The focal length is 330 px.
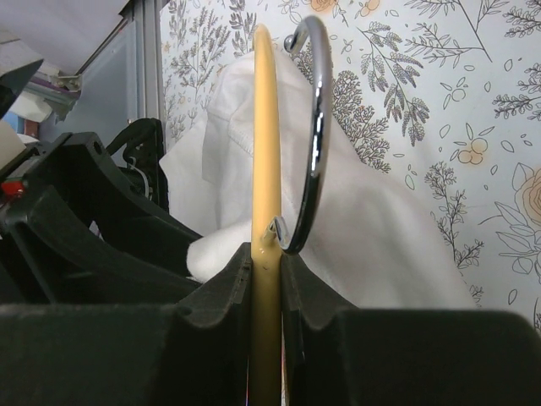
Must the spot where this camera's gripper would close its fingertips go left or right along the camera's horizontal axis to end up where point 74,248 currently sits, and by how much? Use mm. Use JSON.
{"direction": "left", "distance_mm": 80}

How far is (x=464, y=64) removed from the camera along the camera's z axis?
0.694 feet

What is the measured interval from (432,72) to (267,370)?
217 mm

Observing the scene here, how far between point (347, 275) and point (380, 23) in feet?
0.648

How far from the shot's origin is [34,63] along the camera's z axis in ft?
0.471

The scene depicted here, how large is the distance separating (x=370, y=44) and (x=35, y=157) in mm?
237

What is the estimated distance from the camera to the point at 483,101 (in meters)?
0.202

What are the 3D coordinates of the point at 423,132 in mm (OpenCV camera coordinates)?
(102, -50, 222)

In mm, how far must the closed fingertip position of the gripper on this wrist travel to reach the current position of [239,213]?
49

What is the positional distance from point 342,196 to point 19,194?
146 mm

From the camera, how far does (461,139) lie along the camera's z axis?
20.7 centimetres

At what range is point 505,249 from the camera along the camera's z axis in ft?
0.608

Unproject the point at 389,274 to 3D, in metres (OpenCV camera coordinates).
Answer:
(0.062, 0.035, 0.174)

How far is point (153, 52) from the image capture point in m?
0.462

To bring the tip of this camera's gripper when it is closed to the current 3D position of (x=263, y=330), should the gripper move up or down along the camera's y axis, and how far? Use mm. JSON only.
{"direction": "down", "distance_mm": 21}

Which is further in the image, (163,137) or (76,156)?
(163,137)

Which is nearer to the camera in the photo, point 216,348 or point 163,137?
point 216,348

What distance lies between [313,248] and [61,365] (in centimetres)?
14.5

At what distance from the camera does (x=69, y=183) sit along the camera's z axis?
0.577 ft

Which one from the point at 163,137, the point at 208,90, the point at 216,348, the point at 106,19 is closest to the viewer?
the point at 216,348

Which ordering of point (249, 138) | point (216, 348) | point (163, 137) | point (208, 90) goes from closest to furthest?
point (216, 348) < point (249, 138) < point (208, 90) < point (163, 137)

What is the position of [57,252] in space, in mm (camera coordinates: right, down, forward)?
(-87, 19, 134)

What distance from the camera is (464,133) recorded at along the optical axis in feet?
0.677

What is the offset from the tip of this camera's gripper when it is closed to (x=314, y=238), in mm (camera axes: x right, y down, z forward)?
(23, -3, 20)

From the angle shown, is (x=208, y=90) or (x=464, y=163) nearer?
(x=464, y=163)

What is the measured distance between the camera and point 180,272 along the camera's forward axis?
0.705ft

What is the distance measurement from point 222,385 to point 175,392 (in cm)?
2.6
